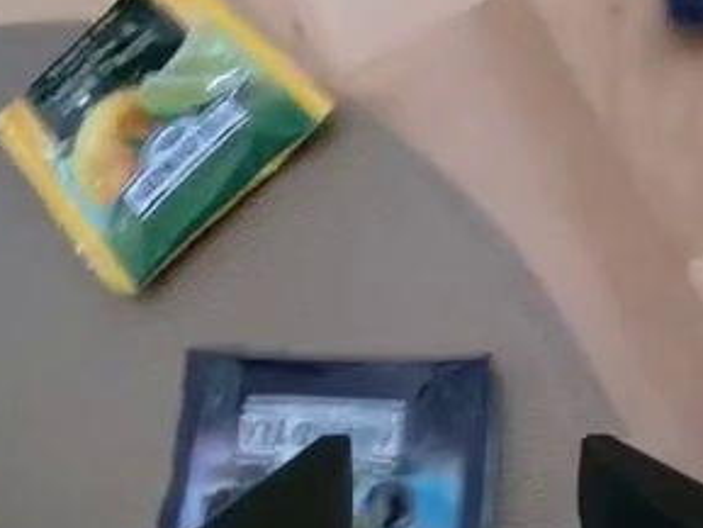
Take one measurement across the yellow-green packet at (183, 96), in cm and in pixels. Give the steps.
Real size ≈ 6.6 cm
Endpoints: (55, 218), (255, 29)
Size in pixels = √((255 - 55)² + (218 - 29)²) = 275 px
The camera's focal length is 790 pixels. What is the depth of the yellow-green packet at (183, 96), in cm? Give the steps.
Distance from the camera = focal length × real size / size in pixels = 790 × 6.6 / 275 = 19.0 cm
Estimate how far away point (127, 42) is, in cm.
19.7
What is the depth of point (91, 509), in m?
0.16
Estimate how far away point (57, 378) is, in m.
0.17
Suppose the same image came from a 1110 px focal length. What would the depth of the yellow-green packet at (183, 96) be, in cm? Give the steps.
Distance from the camera = focal length × real size / size in pixels = 1110 × 6.6 / 275 = 26.6 cm
